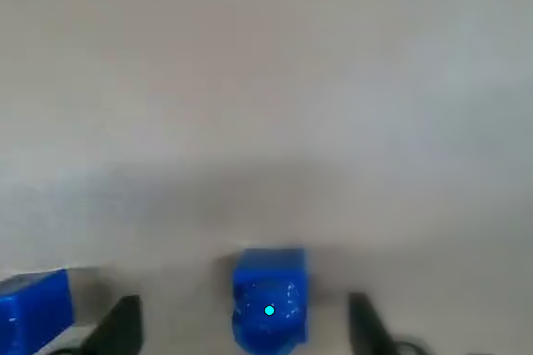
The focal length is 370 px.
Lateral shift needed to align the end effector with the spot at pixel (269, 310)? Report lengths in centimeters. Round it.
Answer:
Right: 1 cm.
